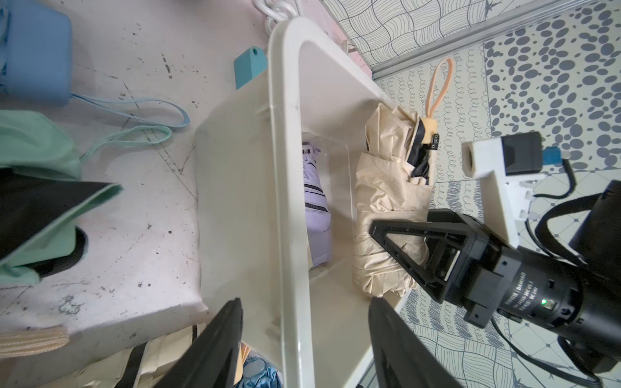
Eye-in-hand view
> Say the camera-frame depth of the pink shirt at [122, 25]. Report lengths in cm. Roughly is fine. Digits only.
can't see any pink shirt
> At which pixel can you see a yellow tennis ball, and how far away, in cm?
not visible
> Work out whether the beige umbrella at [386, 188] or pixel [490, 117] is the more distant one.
pixel [490, 117]
